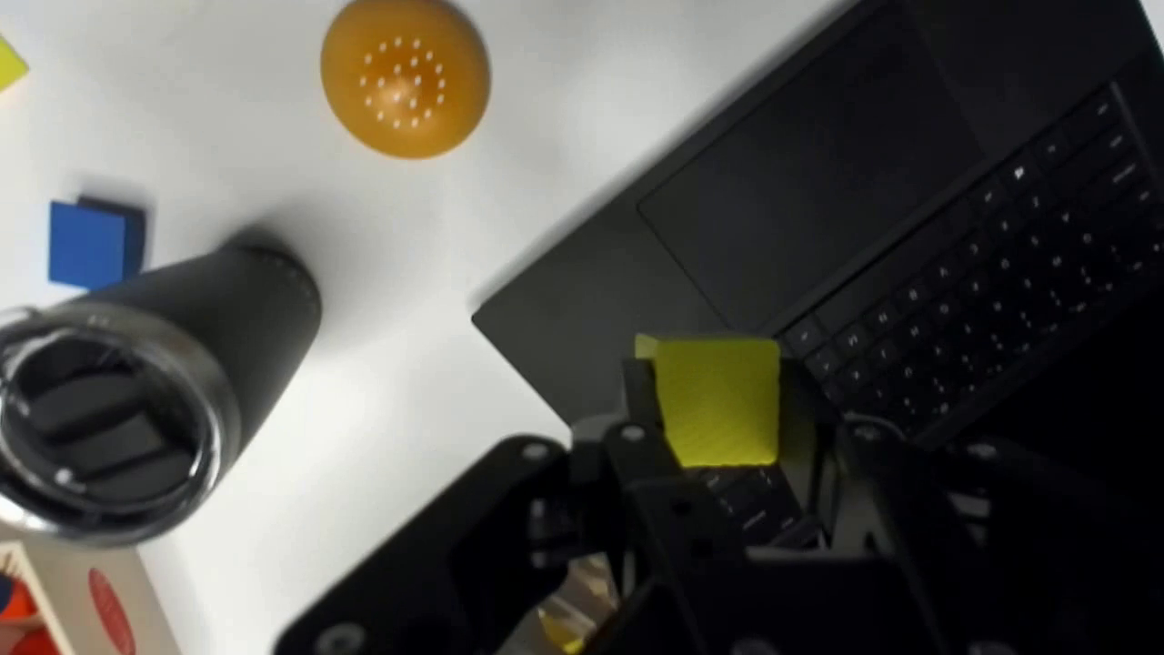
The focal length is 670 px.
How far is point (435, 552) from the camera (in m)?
0.09
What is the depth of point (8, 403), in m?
0.18
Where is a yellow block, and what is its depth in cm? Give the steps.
Position in the image: (717, 374)
Endpoints: (706, 466), (708, 339)
Size in pixels = sqrt((708 - 706)^2 + (466 - 339)^2) = 127 px
Physical size ≈ 3.0 cm
Distance from the camera = focal length * physical size / size in pixels = 670 * 3.0 / 127 = 15.8 cm
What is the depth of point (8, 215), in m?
0.28
